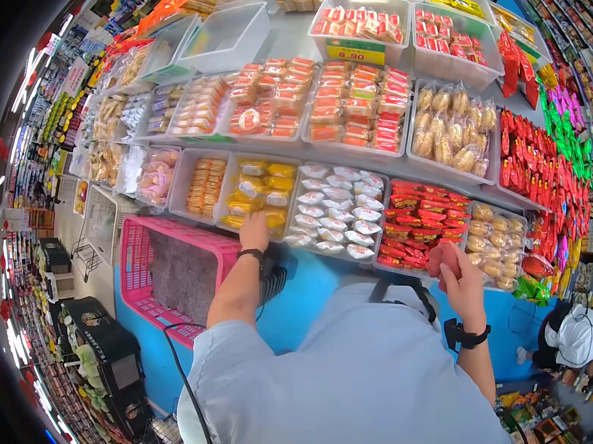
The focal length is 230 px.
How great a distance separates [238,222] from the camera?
0.84 m

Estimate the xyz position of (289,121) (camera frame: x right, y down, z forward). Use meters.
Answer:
(-0.029, -0.311, 0.659)

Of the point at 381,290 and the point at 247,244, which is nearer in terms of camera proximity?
the point at 381,290

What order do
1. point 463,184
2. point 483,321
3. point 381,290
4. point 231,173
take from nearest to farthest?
1. point 483,321
2. point 381,290
3. point 463,184
4. point 231,173

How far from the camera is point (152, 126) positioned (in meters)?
0.90

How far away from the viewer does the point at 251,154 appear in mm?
847

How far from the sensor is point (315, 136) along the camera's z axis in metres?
0.60

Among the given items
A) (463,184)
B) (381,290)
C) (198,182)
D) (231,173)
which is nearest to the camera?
(381,290)

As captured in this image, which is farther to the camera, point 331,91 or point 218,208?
point 218,208

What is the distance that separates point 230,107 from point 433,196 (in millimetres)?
743

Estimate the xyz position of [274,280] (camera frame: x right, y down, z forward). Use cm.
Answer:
(-11.3, 28.4, 109.4)

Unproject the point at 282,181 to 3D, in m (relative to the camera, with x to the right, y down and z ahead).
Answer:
(-0.053, -0.148, 0.828)

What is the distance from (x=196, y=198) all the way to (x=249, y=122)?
1.645 feet

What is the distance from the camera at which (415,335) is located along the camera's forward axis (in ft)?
1.01

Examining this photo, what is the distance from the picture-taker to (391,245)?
2.383 feet

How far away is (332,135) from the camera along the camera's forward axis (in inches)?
23.30

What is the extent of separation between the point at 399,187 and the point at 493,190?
38.3 cm

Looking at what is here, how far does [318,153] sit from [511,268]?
2.673 feet

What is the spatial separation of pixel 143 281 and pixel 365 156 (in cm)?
115.4

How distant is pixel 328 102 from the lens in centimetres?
58.6

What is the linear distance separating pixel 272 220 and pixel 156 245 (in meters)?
0.65

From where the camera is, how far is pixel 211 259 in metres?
0.88

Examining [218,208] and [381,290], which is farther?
[218,208]
